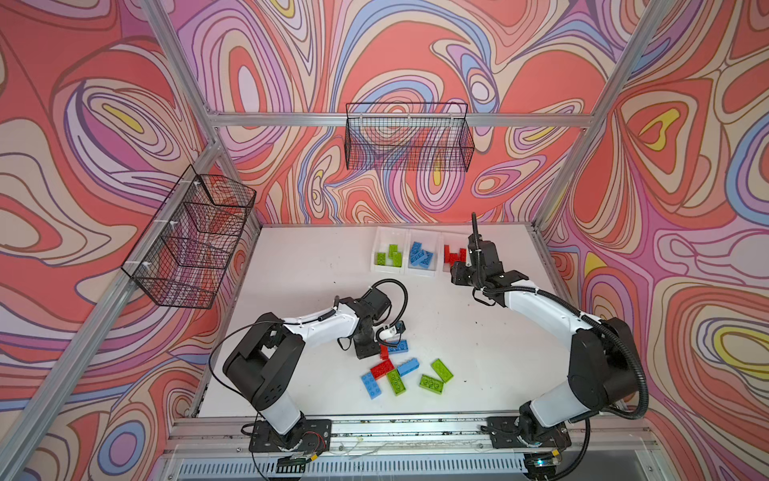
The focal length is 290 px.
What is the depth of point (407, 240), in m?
1.095
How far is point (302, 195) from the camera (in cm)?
117.0
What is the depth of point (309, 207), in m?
1.216
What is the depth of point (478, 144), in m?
1.025
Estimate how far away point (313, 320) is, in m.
0.540
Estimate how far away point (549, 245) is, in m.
1.227
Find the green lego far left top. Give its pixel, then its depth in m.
(394, 254), 1.118 m
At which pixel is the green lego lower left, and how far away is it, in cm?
(397, 257), 111.2 cm
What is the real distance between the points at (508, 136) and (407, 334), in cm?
74.8
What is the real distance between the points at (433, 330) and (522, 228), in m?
0.636
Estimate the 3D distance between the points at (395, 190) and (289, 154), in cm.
41.2
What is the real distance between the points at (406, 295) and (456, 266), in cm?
16.2
